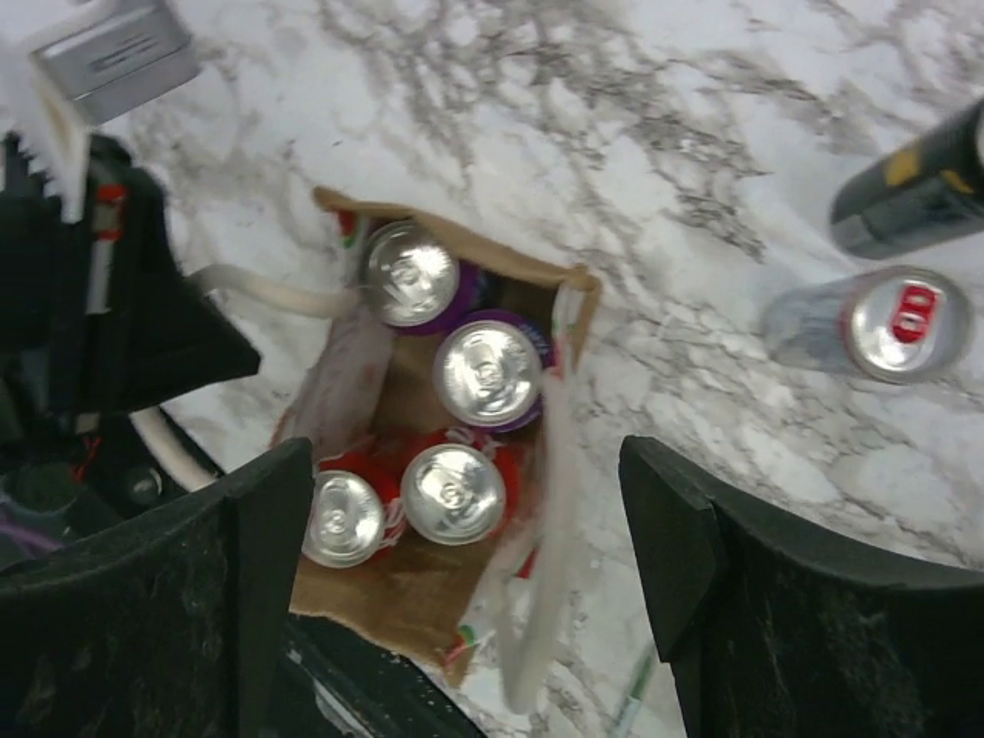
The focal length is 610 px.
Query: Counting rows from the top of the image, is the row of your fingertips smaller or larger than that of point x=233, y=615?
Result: Smaller.
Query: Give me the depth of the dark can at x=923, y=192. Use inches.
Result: 11.2 inches.
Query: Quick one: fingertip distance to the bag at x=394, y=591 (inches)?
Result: 9.2 inches.
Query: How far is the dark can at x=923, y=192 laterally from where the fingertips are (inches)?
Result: Right by 8.4 inches.
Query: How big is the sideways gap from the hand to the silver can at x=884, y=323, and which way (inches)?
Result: Right by 7.0 inches.
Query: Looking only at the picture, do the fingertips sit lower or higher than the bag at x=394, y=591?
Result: Higher.
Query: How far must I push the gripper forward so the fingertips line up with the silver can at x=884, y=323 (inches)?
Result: 3.9 inches.
